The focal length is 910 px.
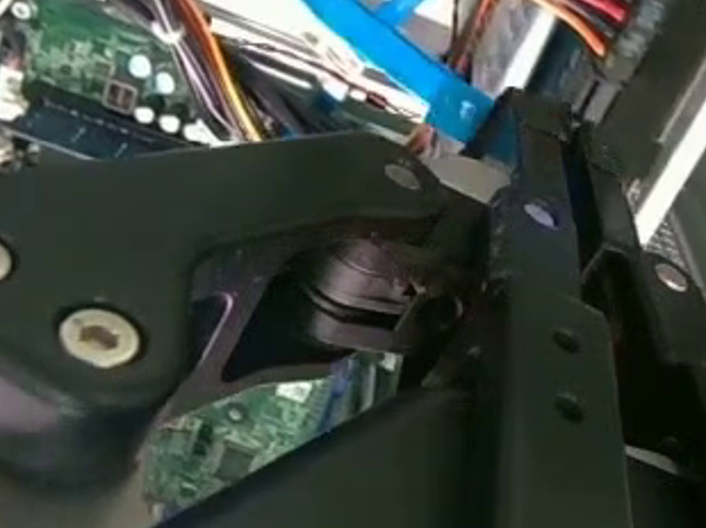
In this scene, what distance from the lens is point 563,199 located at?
0.410 ft

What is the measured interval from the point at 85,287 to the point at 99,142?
0.27m

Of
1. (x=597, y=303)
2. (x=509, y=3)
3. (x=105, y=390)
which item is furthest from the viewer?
(x=509, y=3)

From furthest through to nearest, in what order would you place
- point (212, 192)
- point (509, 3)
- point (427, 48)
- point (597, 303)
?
1. point (427, 48)
2. point (509, 3)
3. point (597, 303)
4. point (212, 192)

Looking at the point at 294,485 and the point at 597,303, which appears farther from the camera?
the point at 597,303

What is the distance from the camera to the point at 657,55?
0.17 metres

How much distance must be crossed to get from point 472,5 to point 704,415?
0.627ft

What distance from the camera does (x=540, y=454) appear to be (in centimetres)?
7.3

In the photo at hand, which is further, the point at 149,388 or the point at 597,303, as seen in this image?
the point at 597,303

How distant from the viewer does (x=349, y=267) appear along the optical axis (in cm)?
11.0

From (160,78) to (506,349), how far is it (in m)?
0.27

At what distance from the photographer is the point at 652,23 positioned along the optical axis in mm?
157

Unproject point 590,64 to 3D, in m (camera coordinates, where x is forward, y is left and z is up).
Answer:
(0.171, -0.046, 0.039)

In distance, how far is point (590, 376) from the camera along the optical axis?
8.6 centimetres

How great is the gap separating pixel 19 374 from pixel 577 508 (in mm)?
42

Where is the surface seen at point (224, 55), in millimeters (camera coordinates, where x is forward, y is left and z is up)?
(276, 38, 63)

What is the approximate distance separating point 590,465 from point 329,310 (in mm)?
44

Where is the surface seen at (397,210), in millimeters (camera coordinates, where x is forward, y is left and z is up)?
(108, -5, 6)

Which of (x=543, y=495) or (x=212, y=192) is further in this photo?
(x=212, y=192)

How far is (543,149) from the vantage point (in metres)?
0.14

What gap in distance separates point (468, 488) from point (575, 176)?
7.9 cm

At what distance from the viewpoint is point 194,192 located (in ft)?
0.30

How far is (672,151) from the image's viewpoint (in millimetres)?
180
